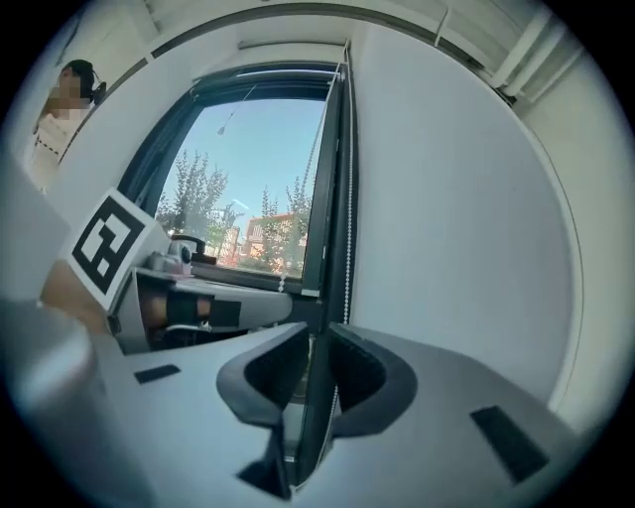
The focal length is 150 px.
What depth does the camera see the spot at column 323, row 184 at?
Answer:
Roughly 29.5 centimetres from the viewpoint.
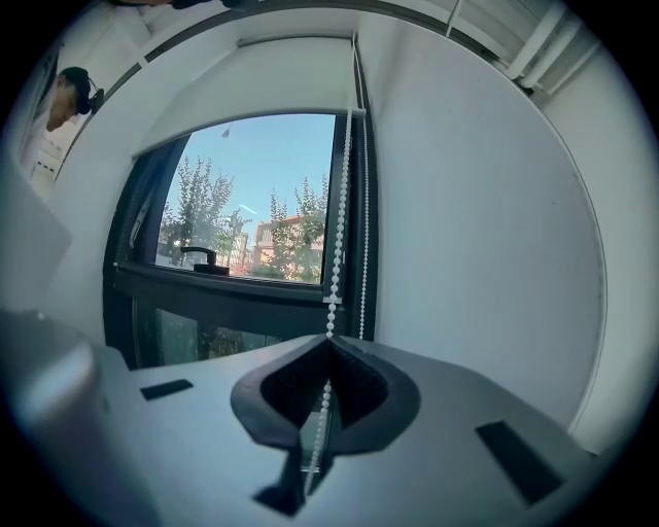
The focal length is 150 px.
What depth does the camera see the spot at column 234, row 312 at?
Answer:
Roughly 26.0 centimetres from the viewpoint.
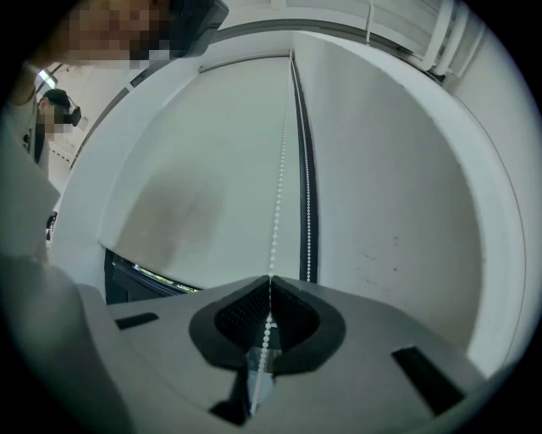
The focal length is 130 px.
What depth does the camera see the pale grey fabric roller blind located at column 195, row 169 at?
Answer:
Roughly 29.2 centimetres from the viewpoint.
